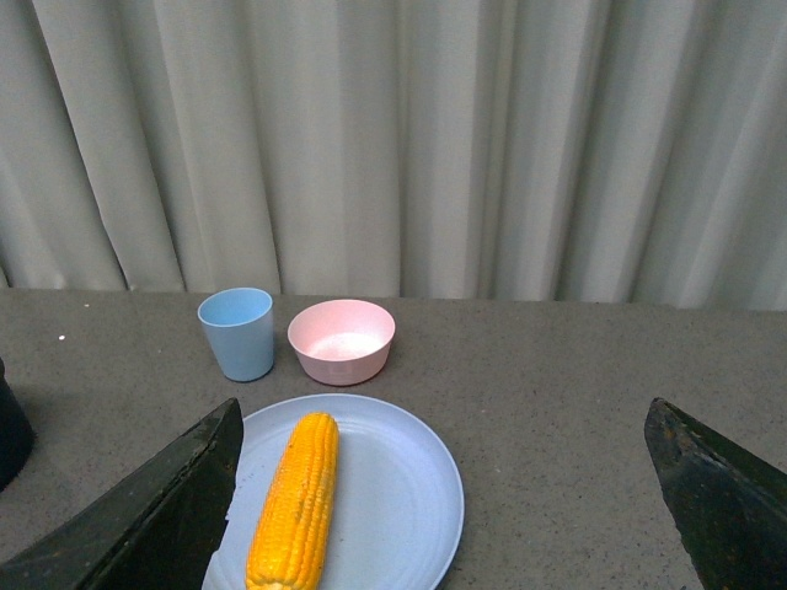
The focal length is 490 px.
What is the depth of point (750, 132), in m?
0.549
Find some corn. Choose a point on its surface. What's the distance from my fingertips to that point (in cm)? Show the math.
Where the fingertips would meet: pixel (432, 410), depth ≈ 10.0 cm
Corn: pixel (285, 559), depth ≈ 31.1 cm
Forward = object depth - fingertip depth = 31.1 - 10.0 = 21.1 cm
Right of the fingertips ≈ -7.7 cm
Down from the fingertips ≈ 14.3 cm
Straight-line distance = sqrt(forward^2 + right^2 + down^2) = sqrt(21.1^2 + (-7.7)^2 + 14.3^2) = 26.6 cm
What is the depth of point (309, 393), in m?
0.525
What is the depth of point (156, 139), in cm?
61.7
